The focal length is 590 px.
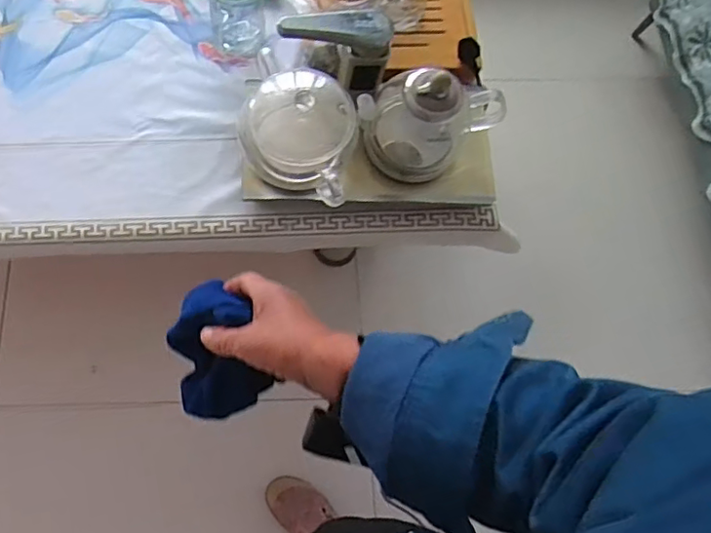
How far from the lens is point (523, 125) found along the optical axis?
173.6cm

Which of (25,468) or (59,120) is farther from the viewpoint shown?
(25,468)

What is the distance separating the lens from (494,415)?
37.7cm

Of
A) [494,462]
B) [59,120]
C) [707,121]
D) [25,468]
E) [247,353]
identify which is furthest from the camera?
[707,121]

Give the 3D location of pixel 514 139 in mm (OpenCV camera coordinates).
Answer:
(451, -372, 1766)

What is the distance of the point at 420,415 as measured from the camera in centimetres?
38.5

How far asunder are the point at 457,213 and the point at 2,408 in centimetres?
100.2

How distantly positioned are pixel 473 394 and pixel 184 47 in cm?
77.6

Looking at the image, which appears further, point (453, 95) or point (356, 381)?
point (453, 95)

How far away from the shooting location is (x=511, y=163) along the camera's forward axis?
180.8 centimetres

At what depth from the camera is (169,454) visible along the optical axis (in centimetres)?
128.3

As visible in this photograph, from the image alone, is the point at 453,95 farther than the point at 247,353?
Yes

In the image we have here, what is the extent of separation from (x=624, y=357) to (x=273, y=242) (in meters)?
1.16

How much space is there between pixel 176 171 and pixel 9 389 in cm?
70.1

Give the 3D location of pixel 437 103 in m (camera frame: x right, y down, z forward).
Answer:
(0.099, -0.204, 0.741)

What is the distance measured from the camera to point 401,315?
131.9 centimetres

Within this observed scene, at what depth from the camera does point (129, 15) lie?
3.035ft

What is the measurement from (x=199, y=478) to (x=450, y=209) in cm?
82.5

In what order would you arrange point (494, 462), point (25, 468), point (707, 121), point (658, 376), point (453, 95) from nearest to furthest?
point (494, 462), point (453, 95), point (25, 468), point (707, 121), point (658, 376)

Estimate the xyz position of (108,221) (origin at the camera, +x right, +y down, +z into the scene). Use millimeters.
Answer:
(-365, -66, 825)

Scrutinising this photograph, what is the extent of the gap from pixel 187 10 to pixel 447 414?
0.84 metres

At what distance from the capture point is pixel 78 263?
4.033 ft

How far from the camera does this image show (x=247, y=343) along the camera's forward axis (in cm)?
44.6
